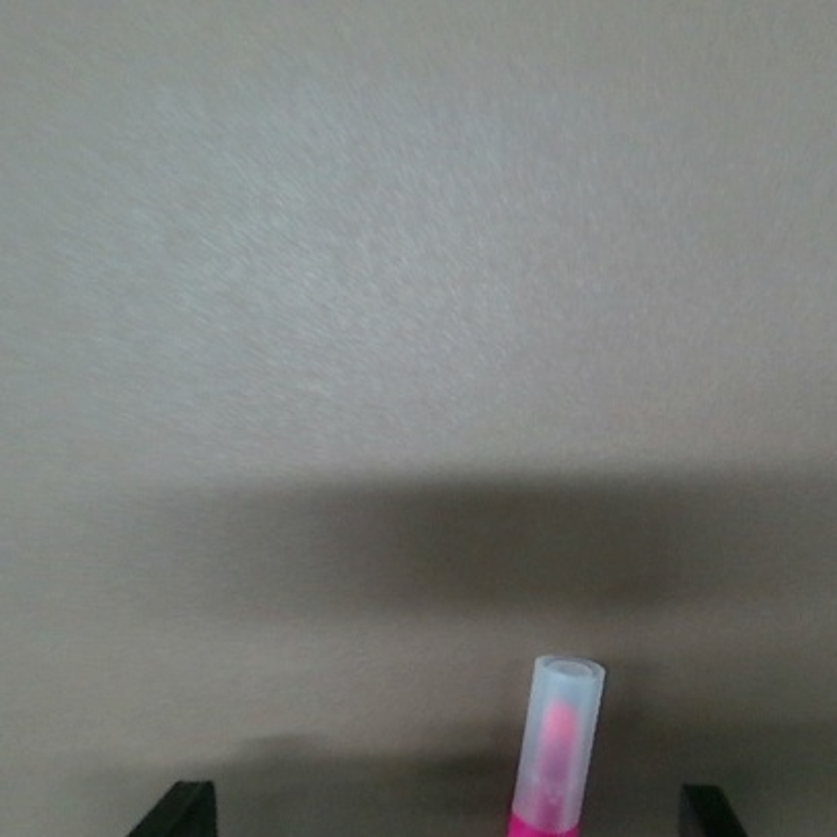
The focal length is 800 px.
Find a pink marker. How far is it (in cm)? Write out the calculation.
Location: (556, 745)
Edges: (510, 818), (577, 829)
Apparent span = sqrt((577 - 510)^2 + (829 - 818)^2) = 68 px
Physical span ≈ 1.5 cm
Distance from the camera = focal length * physical span / apparent span = 800 * 1.5 / 68 = 17.6 cm
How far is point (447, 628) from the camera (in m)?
0.173
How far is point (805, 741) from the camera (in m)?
0.180
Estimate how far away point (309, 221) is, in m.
0.160
